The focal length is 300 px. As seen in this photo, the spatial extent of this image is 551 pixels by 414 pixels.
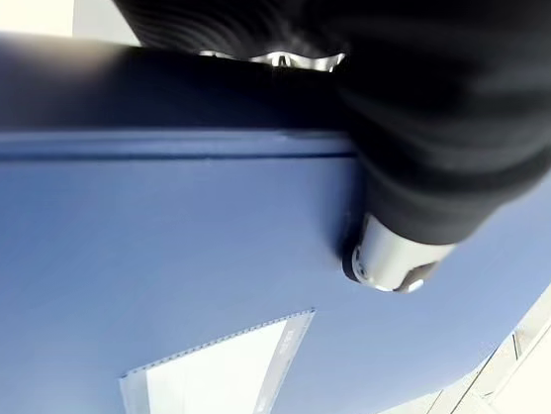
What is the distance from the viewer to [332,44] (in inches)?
2.40

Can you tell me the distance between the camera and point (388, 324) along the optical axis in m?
0.135

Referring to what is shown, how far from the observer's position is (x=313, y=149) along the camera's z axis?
0.069m

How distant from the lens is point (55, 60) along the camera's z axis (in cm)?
7.0

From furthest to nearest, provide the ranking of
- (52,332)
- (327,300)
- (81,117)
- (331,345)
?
1. (331,345)
2. (327,300)
3. (52,332)
4. (81,117)

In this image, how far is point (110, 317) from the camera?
3.25 inches

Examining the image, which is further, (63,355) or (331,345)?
(331,345)

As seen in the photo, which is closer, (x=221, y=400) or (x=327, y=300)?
(x=327, y=300)

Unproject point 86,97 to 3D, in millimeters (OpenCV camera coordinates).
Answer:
(-37, -22, 63)

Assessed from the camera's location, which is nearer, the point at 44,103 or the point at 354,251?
the point at 44,103

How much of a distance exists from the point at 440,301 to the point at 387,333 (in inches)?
1.19

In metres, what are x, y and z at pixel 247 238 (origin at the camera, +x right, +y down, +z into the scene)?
(-0.007, 0.008, 0.080)

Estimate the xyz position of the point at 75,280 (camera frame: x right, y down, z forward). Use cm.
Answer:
(-4.6, 1.7, 7.3)

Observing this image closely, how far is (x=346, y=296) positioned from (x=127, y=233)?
78 mm

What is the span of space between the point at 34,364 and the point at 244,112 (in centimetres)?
8.7

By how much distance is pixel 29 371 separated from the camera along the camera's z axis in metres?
0.085

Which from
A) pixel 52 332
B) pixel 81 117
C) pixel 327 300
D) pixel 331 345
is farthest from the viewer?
pixel 331 345

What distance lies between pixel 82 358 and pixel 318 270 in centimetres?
7.2

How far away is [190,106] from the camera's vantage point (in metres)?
0.066

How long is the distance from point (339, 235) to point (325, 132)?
1.35 inches

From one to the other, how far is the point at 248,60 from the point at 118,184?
0.159ft

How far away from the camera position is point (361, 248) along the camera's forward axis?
8.9 cm

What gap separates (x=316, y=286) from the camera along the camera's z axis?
3.97 inches
